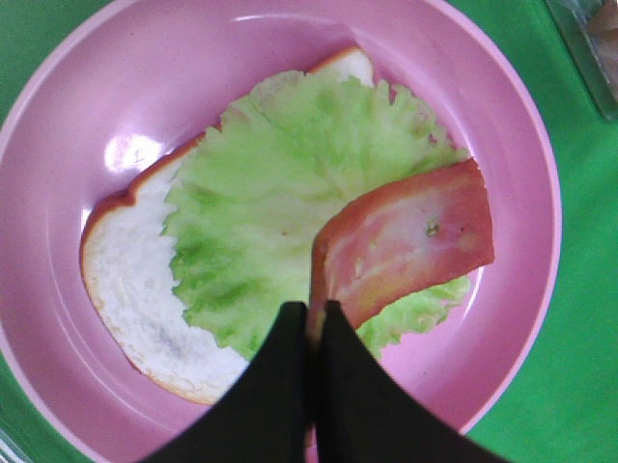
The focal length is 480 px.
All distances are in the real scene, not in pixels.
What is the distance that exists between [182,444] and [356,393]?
28 mm

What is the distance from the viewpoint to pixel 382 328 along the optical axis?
0.620ft

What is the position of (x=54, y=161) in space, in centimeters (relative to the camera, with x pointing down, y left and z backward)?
(-1.7, 8.8, -16.8)

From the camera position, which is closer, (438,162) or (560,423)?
(438,162)

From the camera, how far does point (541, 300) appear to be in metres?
0.189

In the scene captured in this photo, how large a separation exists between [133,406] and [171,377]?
0.072 ft

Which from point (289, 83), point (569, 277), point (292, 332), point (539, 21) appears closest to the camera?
point (292, 332)

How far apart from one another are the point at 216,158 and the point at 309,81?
42mm

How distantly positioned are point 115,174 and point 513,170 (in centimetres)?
15.2

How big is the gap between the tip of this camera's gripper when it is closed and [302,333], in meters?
0.023

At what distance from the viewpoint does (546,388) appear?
0.769 feet

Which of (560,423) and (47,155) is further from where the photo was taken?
(560,423)

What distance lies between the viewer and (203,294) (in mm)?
173

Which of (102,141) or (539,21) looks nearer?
(102,141)

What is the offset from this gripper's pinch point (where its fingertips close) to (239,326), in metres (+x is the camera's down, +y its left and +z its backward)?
(0.012, 0.025, -0.058)

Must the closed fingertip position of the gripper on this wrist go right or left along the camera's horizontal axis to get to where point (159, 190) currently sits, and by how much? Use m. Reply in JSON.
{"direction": "left", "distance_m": 0.051}

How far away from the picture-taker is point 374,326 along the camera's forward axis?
7.40 inches

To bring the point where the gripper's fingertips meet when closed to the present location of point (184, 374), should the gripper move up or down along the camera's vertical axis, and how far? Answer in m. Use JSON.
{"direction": "down", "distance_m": 0.031}

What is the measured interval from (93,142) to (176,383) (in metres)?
0.096

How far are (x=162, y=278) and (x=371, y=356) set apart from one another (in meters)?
0.104

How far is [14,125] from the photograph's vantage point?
0.485 ft

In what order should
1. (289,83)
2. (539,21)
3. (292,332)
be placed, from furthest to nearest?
(539,21), (289,83), (292,332)

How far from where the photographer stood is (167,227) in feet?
0.549

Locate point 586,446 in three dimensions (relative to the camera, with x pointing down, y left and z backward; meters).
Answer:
(0.121, -0.143, -0.246)

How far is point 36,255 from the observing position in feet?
0.566

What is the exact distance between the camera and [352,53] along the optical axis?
0.169m

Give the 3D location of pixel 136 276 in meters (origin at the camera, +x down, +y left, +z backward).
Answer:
(0.024, 0.061, -0.172)
